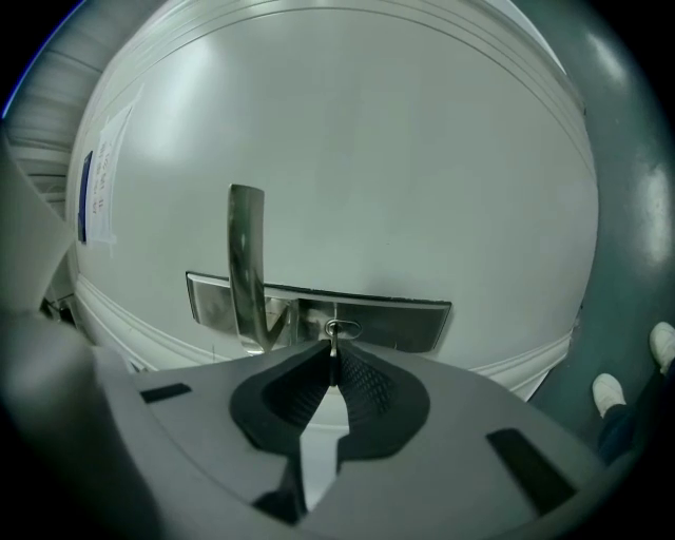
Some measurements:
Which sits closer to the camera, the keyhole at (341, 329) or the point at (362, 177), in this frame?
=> the point at (362, 177)
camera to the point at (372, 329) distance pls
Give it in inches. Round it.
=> 7 in
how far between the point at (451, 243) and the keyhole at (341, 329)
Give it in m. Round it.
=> 0.16 m
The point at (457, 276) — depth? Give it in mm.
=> 162 mm
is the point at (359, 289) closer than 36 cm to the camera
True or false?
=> true
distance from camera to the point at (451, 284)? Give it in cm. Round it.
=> 16 cm
